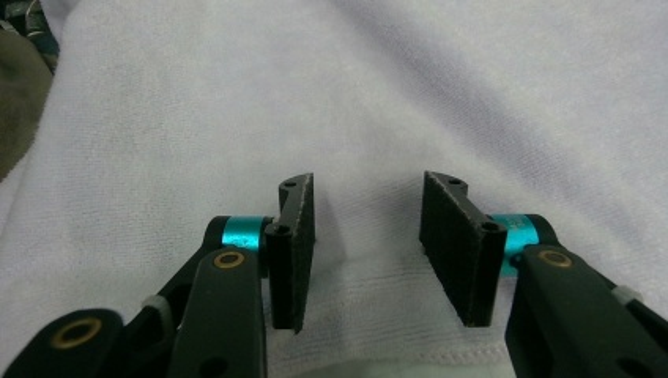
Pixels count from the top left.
**Question:** How far is the towel at (355, 77) from where the picture was taken?
A) 0.141 m B) 0.086 m
**Answer:** A)

**Question:** The towel at (355, 77) from the point at (344, 304), distance?
A) 0.089 m B) 0.046 m
**Answer:** A)

**Question:** What distance separates the point at (304, 210) from the point at (87, 274)?
A) 0.077 m B) 0.131 m
**Answer:** A)

